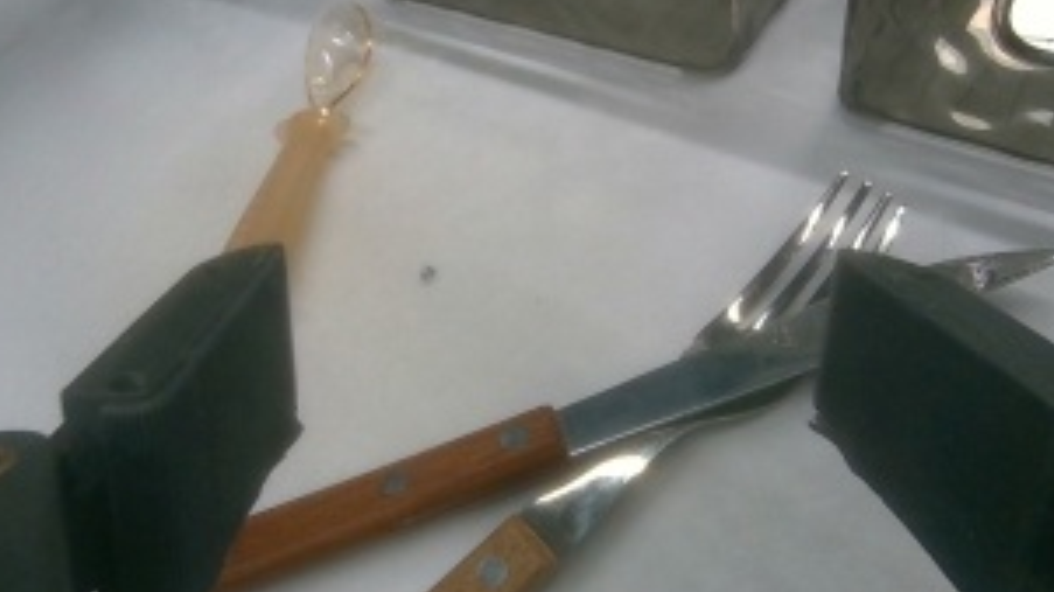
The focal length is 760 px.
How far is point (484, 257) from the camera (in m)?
0.208
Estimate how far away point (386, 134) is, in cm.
25.1
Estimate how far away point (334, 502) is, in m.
0.161
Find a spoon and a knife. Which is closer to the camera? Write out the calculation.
Spoon: pixel (341, 47), depth ≈ 28.1 cm
Knife: pixel (726, 376), depth ≈ 15.9 cm
Depths: 15.9 < 28.1
Answer: knife
